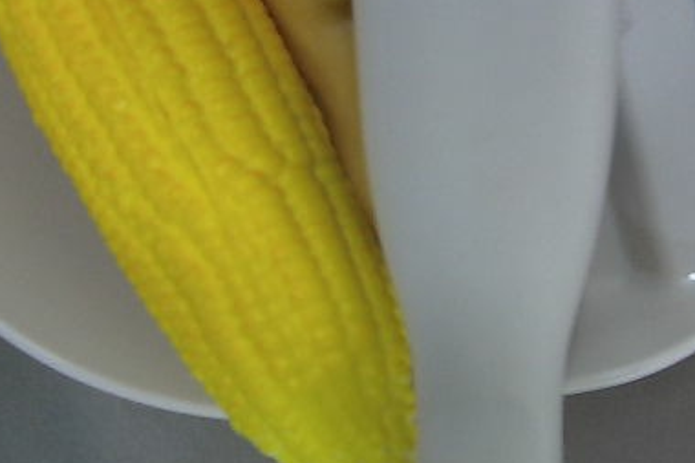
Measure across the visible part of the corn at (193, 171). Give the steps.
True size ~ 4.2 cm
Edges: (95, 221), (315, 109)
Size in pixels = sqrt((315 - 95)**2 + (221 - 109)**2) = 247 px
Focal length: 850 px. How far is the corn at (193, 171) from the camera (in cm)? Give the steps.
Depth = focal length * true size / size in pixels = 850 * 4.2 / 247 = 14.5 cm
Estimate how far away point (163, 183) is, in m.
0.135
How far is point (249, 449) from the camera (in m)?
0.265
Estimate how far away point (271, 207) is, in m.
0.134
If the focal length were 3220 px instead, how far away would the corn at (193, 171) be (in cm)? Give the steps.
Depth = focal length * true size / size in pixels = 3220 * 4.2 / 247 = 54.8 cm
